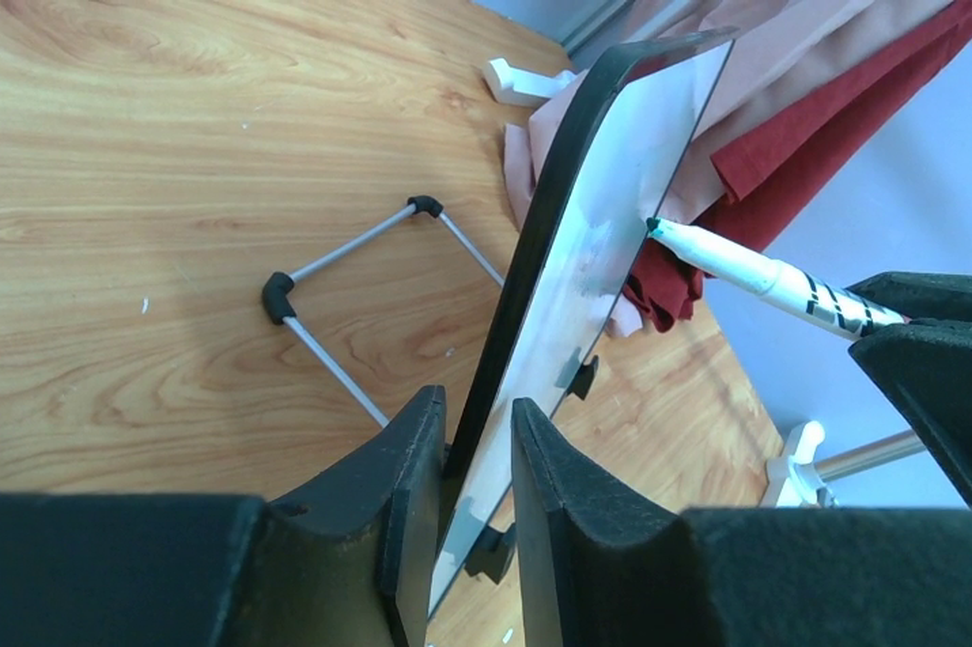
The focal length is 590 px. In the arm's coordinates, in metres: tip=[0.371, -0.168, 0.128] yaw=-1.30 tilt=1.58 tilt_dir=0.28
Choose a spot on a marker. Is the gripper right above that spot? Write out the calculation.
Marker: at (763, 275)
Spot straight below the gripper: (476, 405)
Error right in the picture ≈ 0.023 m
Error up in the picture ≈ 0.010 m
Picture right, in the arm's axes = (cos(yaw), sin(yaw)) = (cos(-1.30), sin(-1.30)) = (0.267, -0.964)
Picture up, in the arm's axes = (-sin(yaw), cos(yaw)) = (0.964, 0.267)
Move = error right × picture right + error up × picture up = 0.023 × (0.267, -0.964) + 0.010 × (0.964, 0.267) = (0.016, -0.020) m
Target = tip + move = (0.371, -0.168) + (0.016, -0.020) = (0.387, -0.188) m
Length of the move = √(0.016² + (-0.020)²) = 0.026 m
Lined up (within 0.02 m)? 0.026 ≥ 0.02, so no
